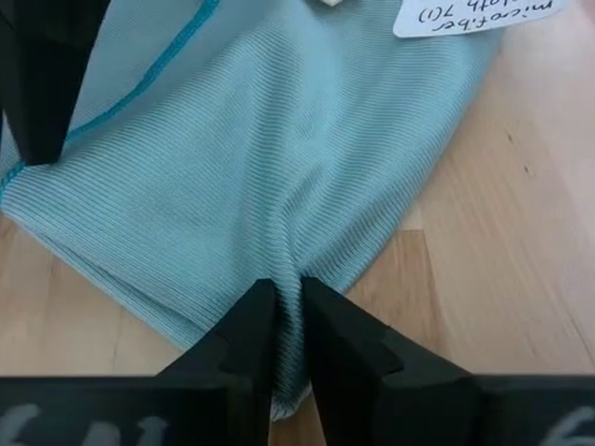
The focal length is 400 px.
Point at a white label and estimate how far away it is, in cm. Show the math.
Pixel: (430, 17)
Endpoints: (397, 18), (542, 18)
Apparent size = 542 − 397 = 145 px
Actual size ≈ 4.7 cm
Distance = focal length × actual size ÷ apparent size = 400 × 4.7 ÷ 145 = 13.0 cm
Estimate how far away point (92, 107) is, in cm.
14.5
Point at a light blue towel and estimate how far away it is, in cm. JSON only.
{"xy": [267, 117], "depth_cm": 13.0}
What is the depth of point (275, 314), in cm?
9.6
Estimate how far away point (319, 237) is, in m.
0.11
